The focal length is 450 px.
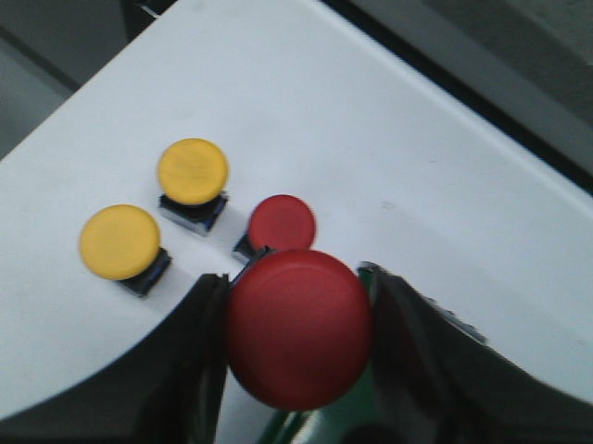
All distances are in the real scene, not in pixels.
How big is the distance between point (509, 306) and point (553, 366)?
0.052 m

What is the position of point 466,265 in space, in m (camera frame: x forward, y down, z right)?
(0.345, 0.048, 0.128)

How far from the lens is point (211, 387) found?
99mm

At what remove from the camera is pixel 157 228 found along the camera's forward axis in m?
0.235

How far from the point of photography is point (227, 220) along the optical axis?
0.319 metres

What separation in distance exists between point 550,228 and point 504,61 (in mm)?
139

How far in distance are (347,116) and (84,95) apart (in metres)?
0.195

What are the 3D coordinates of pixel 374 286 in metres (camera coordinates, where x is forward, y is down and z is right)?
(0.126, 0.023, 0.021)

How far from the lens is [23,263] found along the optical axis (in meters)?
0.283

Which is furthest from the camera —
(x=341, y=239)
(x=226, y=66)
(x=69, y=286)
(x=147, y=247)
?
(x=226, y=66)

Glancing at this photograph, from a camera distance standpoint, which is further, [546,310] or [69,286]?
[546,310]

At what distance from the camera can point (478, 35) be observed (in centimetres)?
33.1

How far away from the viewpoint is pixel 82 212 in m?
0.300

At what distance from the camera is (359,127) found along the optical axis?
0.363 meters

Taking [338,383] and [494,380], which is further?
[338,383]

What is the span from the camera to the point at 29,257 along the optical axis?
0.285 metres

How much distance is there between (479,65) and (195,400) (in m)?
0.346

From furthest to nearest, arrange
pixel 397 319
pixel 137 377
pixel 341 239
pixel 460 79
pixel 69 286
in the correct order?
pixel 460 79, pixel 341 239, pixel 69 286, pixel 397 319, pixel 137 377

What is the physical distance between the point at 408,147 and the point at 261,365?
289 millimetres

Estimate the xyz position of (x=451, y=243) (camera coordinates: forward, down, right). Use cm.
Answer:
(34.8, 3.2, 11.8)

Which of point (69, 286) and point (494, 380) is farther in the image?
point (69, 286)

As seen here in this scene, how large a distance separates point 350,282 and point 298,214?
0.136m

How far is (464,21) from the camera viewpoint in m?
0.329
